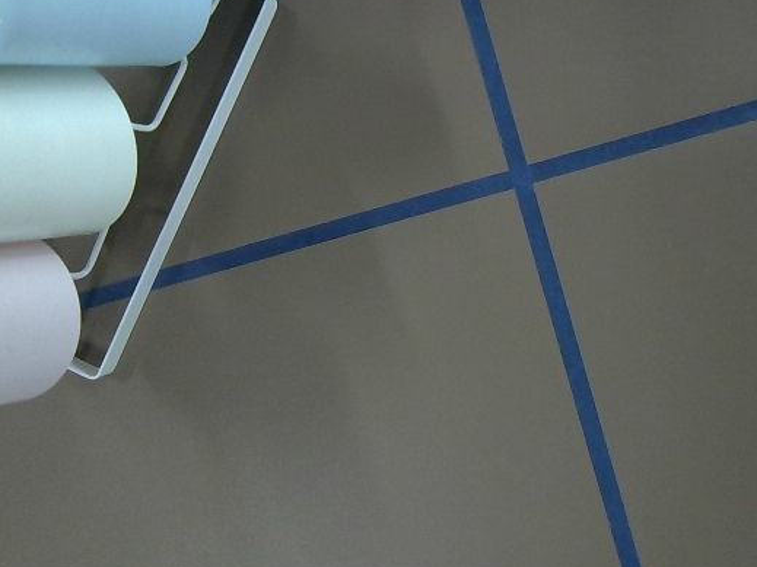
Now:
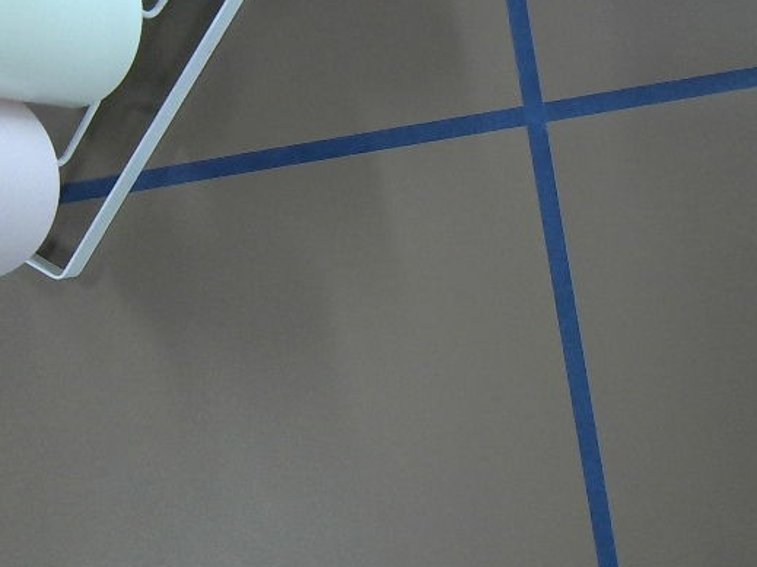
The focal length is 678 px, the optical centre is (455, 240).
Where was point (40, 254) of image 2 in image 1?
[78, 356]
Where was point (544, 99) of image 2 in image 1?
[529, 162]
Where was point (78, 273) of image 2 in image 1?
[112, 369]
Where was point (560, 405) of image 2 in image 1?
[576, 454]
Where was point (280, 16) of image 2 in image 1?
[271, 111]
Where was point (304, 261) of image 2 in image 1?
[317, 339]
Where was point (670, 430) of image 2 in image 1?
[686, 469]
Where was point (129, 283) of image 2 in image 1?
[159, 375]
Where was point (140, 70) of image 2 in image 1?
[148, 178]
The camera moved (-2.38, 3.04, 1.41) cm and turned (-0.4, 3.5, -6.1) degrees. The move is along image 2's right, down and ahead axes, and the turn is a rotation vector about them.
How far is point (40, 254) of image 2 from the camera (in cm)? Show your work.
Same point in image 1: (78, 356)
Lens distortion: small
With the camera's turn undone = (78, 356) rotated by (0.4, -3.5, 6.1) degrees = (12, 311)
Disparity in y = 311 − 254 = 57 px
Pixels from centre = 311 − 240 = 71 px
Depth = (focal length × move down − pixels from centre × move ahead) ÷ disparity = (678 × 3.04 − 71 × 1.41) ÷ 57 = (2061.12 − 100.11) ÷ 57 = 1961.01 ÷ 57 = 34.4 cm
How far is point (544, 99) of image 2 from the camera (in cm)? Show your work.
Same point in image 1: (529, 162)
Lens distortion: small
With the camera's turn undone = (529, 162) rotated by (0.4, -3.5, 6.1) degrees = (496, 164)
Disparity in y = 164 − 99 = 65 px
Pixels from centre = 164 − 240 = -76 px
Depth = (focal length × move down − pixels from centre × move ahead) ÷ disparity = (678 × 3.04 − (-76) × 1.41) ÷ 65 = (2061.12 − (-107.16)) ÷ 65 = 2168.28 ÷ 65 = 33.4 cm
